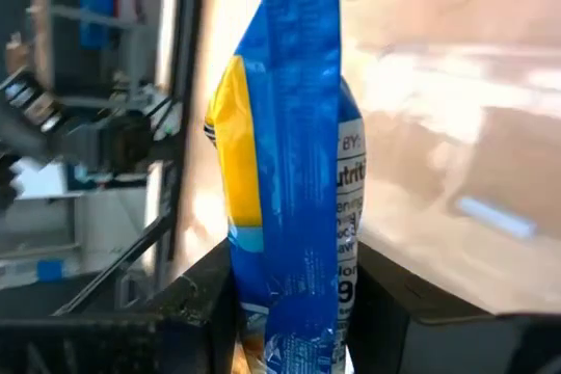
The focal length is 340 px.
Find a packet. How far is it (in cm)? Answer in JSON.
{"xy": [282, 112], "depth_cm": 6.4}
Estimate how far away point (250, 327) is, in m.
0.079
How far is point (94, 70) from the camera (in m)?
3.155
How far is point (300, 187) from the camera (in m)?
0.066
